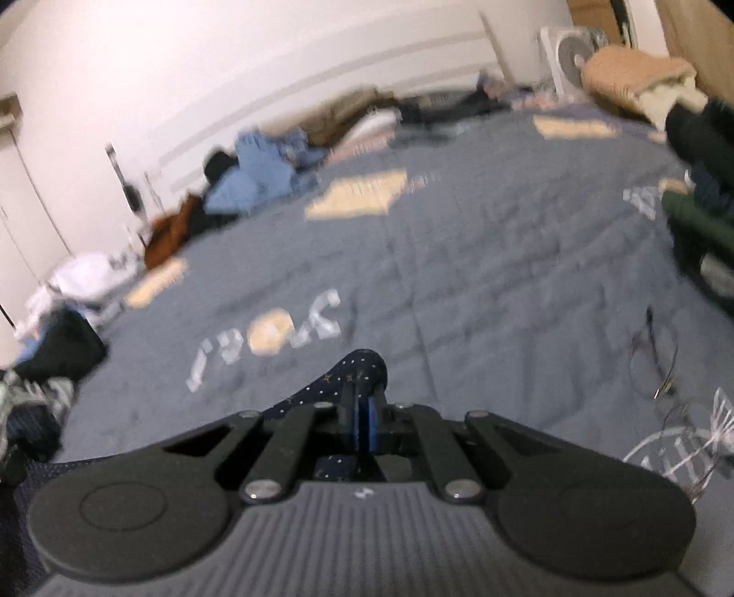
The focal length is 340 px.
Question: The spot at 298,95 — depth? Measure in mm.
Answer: 1299 mm from the camera.

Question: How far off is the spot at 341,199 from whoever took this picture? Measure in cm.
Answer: It's about 66.2 cm away.

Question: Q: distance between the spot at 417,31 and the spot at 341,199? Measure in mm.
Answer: Roughly 1141 mm.

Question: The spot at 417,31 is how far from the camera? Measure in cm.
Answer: Roughly 112.9 cm.

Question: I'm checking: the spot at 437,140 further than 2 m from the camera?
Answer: No.

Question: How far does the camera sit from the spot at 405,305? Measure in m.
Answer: Close to 0.320 m.

